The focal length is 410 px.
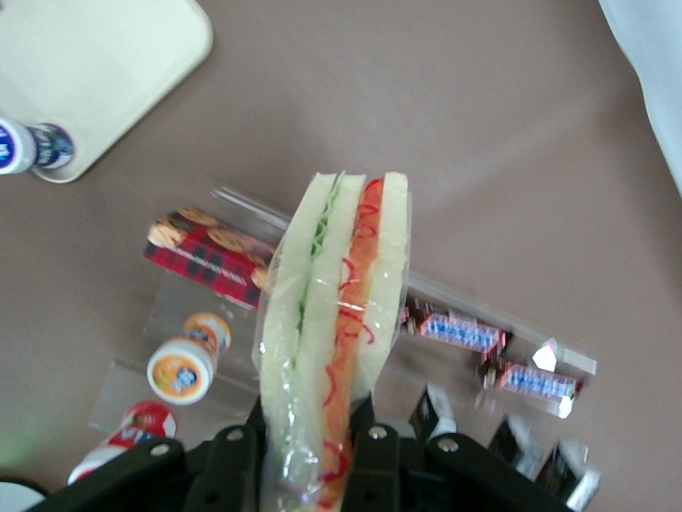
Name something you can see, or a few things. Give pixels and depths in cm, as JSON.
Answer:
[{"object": "sandwich", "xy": [335, 331], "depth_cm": 13.1}]

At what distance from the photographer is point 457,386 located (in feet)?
1.80

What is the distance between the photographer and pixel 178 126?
0.47 meters

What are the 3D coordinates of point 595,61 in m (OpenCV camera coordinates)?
(0.276, -0.216, 0.450)

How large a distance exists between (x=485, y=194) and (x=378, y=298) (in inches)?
15.46

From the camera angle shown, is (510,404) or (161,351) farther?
(510,404)

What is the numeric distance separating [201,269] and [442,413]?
27.8 cm

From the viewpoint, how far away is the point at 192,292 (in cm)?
51.6

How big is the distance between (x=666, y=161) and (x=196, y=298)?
1.932 feet

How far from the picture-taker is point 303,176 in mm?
482

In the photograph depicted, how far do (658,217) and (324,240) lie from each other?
522 millimetres

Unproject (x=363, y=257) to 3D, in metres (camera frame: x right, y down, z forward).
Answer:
(0.006, 0.000, 0.145)

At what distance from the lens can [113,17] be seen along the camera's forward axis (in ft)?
1.43

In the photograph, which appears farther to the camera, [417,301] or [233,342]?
[233,342]

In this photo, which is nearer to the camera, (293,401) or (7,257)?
(293,401)

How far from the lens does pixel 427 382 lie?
546mm

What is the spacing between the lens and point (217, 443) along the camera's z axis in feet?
0.34

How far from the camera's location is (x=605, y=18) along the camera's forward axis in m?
0.44
